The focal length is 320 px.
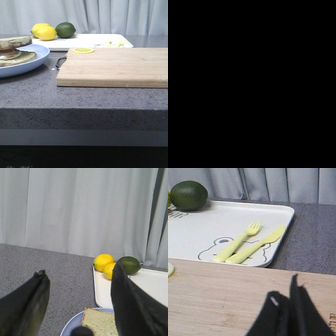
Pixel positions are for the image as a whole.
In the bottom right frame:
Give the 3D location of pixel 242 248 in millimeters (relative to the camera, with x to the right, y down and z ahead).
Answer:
(-16, -6, 566)

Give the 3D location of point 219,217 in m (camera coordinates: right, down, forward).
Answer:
(-0.068, -0.072, 0.695)

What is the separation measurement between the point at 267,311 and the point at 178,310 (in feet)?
1.083

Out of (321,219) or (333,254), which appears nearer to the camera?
(333,254)

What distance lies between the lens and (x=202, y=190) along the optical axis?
2.352 ft

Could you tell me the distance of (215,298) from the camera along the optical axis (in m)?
0.426

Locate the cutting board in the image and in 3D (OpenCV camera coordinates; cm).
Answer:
(203, 318), at (-5.5, 7.6, 39.4)

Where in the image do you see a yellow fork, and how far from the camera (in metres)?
[237,243], 0.567 metres

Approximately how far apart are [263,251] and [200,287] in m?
0.145

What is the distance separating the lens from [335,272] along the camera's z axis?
49.2cm

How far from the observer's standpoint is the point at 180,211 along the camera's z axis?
2.423 ft

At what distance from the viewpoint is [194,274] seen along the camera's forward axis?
1.574 ft

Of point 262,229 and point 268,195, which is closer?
point 262,229

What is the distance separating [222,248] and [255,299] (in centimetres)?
17.7

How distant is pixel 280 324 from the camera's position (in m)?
0.090

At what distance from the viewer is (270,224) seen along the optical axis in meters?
0.651

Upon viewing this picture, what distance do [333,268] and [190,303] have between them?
0.222m

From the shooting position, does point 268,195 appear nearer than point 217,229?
No

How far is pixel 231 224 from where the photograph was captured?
0.661m
